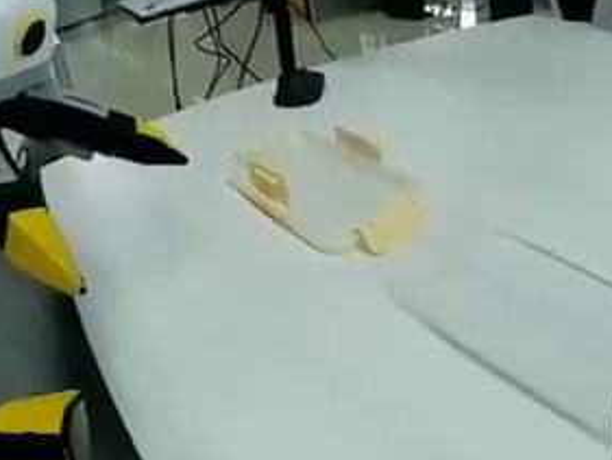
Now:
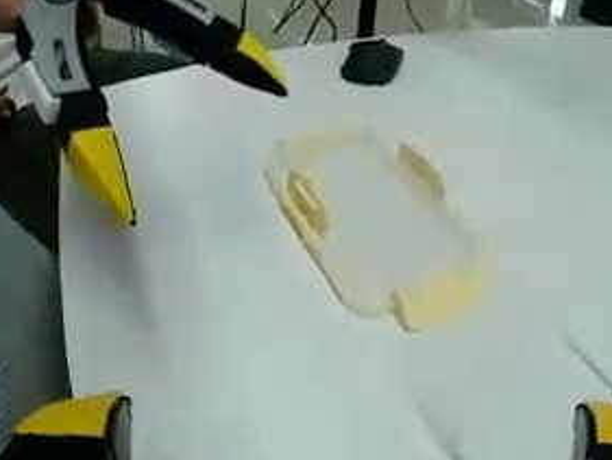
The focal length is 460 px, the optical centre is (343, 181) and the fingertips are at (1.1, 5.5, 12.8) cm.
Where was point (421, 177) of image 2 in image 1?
[360, 152]
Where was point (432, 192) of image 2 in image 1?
[370, 158]
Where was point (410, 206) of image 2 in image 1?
[357, 174]
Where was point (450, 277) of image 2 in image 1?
[401, 213]
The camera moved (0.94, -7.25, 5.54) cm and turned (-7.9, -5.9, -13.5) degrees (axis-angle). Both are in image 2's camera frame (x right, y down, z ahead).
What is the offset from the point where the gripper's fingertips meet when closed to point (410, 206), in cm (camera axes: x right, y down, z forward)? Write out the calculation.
In image 1: (357, 174)
Lens distortion: small
With the camera's turn undone = (357, 174) rotated by (7.9, 5.9, 13.5) degrees = (414, 119)
Shift in y = 119 - 206 = -87 px
Pixels from centre = 119 - 181 = -62 px
Depth = (focal length · move down - pixels from centre · move ahead) / shift = (460 · (-7.25) - (-62) · 5.54) / (-87) = (-3335 - (-343.48)) / (-87) = -2991.52 / (-87) = 34.4 cm
Right of the camera = (x - centre x) · depth / focal length = (410 - 343) · 34.4 / 460 = 5.0 cm
Down from the camera = (y - centre y) · depth / focal length = (206 - 181) · 34.4 / 460 = 1.9 cm
Offset = (right, down, depth) - fingertips = (5.0, 1.9, 34.4) - (1.1, 5.5, 12.8) = (3.9, -3.6, 21.6) cm
Between the fingers? no
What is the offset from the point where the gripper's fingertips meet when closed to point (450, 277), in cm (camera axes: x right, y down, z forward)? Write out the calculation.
In image 1: (401, 213)
Lens distortion: small
With the camera's turn undone = (401, 213) rotated by (7.9, 5.9, 13.5) degrees = (448, 169)
Shift in y = 169 - 277 = -108 px
Pixels from centre = 169 - 181 = -12 px
Depth = (focal length · move down - pixels from centre · move ahead) / shift = (460 · (-7.25) - (-12) · 5.54) / (-108) = (-3335 - (-66.48)) / (-108) = -3268.52 / (-108) = 30.3 cm
Right of the camera ≈ 7.3 cm
Down from the camera ≈ 6.5 cm
Offset = (right, down, depth) - fingertips = (7.3, 6.5, 30.3) - (1.1, 5.5, 12.8) = (6.2, 1.0, 17.5) cm
Between the fingers? no
